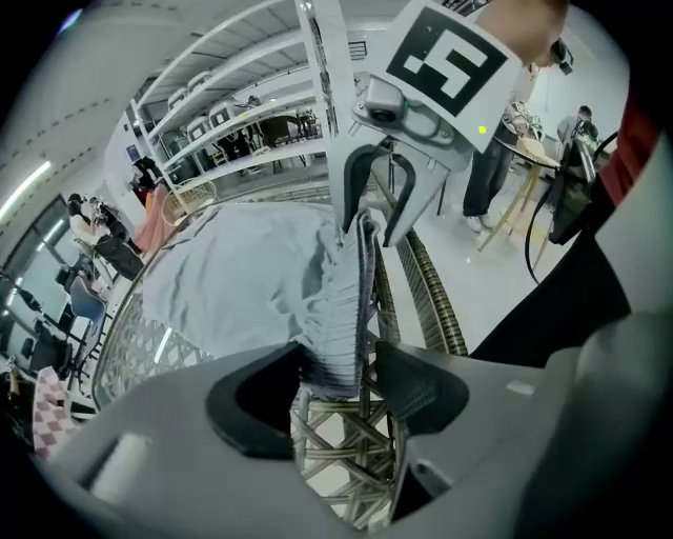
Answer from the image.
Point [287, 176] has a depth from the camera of 1.843 metres.
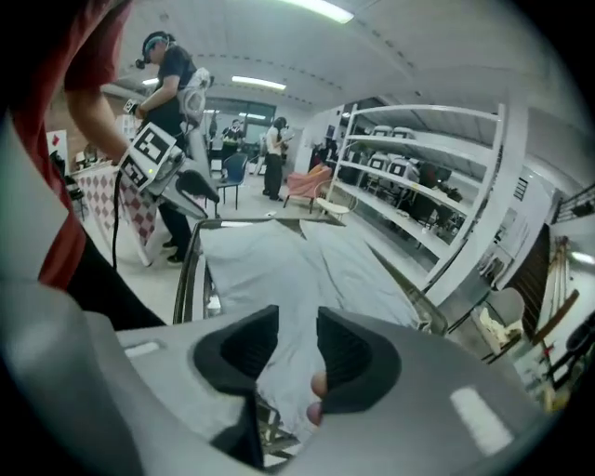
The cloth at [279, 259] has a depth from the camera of 0.374 metres.
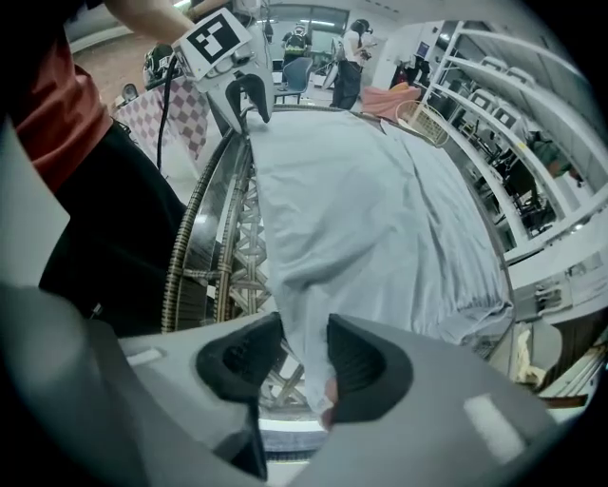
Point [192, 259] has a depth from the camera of 0.128 metres.
